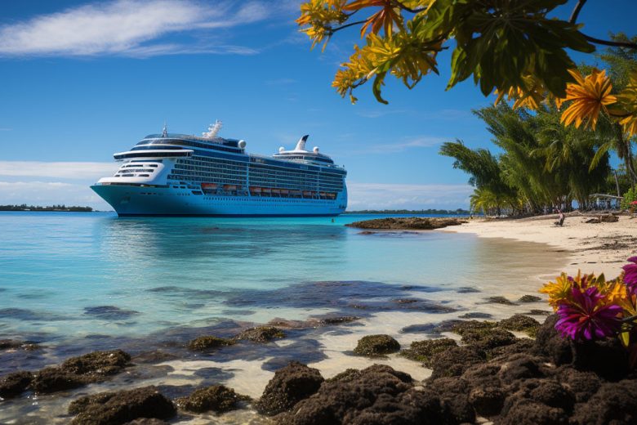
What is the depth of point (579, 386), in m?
2.361
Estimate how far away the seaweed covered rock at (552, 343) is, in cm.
284.8
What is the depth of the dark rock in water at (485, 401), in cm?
254.3
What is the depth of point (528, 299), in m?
6.688
